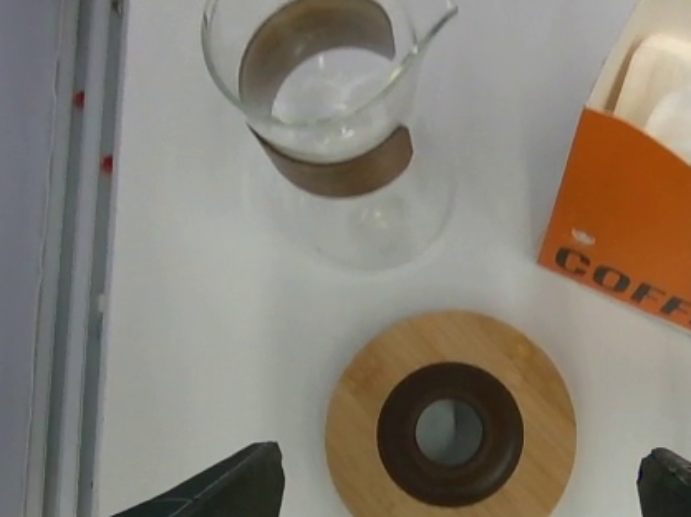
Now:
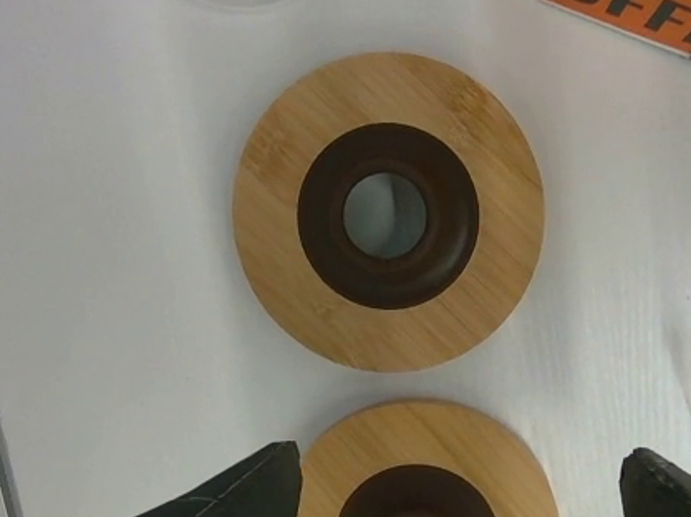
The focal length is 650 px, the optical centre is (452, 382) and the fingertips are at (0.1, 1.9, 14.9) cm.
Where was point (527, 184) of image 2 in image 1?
[564, 418]
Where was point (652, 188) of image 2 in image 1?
[665, 430]
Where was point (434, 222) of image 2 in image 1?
[488, 440]
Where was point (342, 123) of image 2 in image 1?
[422, 358]
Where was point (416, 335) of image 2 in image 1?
out of view
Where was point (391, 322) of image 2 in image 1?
out of view
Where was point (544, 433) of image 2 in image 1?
out of view
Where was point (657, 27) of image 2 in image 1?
[668, 312]
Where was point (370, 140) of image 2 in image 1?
[443, 373]
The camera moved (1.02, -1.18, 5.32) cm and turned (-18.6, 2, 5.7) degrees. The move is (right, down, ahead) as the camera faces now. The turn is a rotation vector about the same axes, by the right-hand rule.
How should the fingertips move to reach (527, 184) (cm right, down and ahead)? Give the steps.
In image 1: (564, 418)
Lens distortion: small, but the shift is too small to rely on once the turn is undone
Depth by eye ≈ 24.5 cm
Right of the camera = (x − centre x) × depth ÷ focal length = (527 − 452) × 24.5 ÷ 650 = 2.8 cm
Down from the camera = (y − centre y) × depth ÷ focal length = (184 − 382) × 24.5 ÷ 650 = -7.5 cm
Offset = (right, down, depth) − fingertips = (2.8, -7.5, 24.5) − (0.1, 1.9, 14.9) = (2.7, -9.4, 9.6) cm
If I closed now, would that point be between the fingertips? no
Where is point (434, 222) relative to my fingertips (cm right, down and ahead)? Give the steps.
In image 1: (488, 440)
Lens distortion: small
Corrected for the turn = (488, 440) rotated by (18.6, -2, -5.7) degrees = (461, 223)
Shift in x = 461 − 434 = 27 px
Pixels from centre = 461 − 452 = 9 px
Depth = (focal length × move right − pixels from centre × move ahead) ÷ shift = (650 × 1.02 − 9 × 5.32) ÷ 27 = (663 − 47.88) ÷ 27 = 615.12 ÷ 27 = 22.8 cm
Right of the camera = (x − centre x) × depth ÷ focal length = (434 − 452) × 22.8 ÷ 650 = -0.6 cm
Down from the camera = (y − centre y) × depth ÷ focal length = (222 − 382) × 22.8 ÷ 650 = -5.6 cm
Offset = (right, down, depth) − fingertips = (-0.6, -5.6, 22.8) − (0.1, 1.9, 14.9) = (-0.7, -7.5, 7.9) cm
If I closed now, would that point be between the fingertips? no
